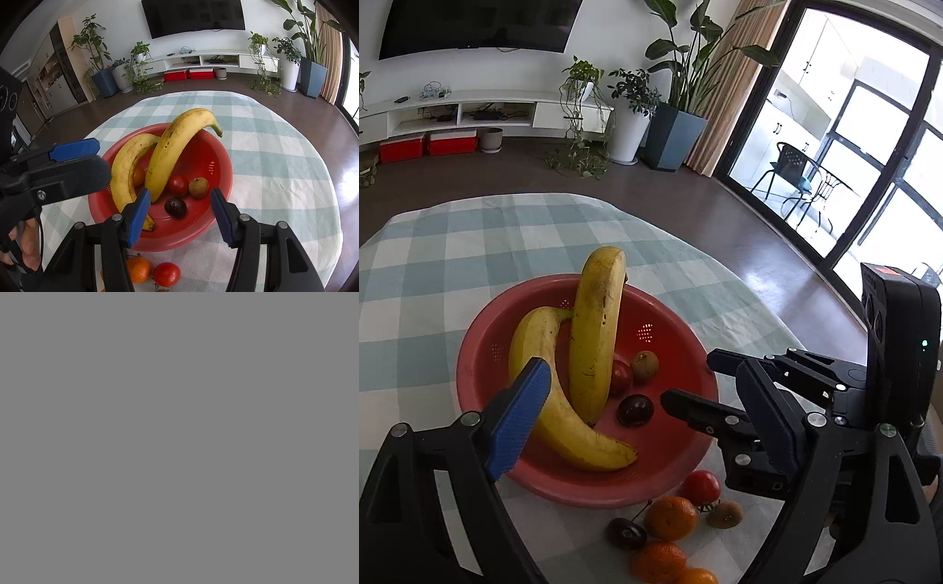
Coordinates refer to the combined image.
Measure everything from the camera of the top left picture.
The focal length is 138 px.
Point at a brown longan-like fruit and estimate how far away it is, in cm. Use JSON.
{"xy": [198, 187], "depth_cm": 16.6}
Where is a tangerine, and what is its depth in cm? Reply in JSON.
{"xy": [138, 175], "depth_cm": 19.4}
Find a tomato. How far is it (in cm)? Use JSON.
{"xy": [178, 185], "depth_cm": 17.6}
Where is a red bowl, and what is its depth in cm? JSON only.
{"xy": [215, 155], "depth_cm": 16.8}
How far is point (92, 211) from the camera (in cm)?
13.4
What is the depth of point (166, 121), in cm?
33.1
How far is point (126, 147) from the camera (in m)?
0.179
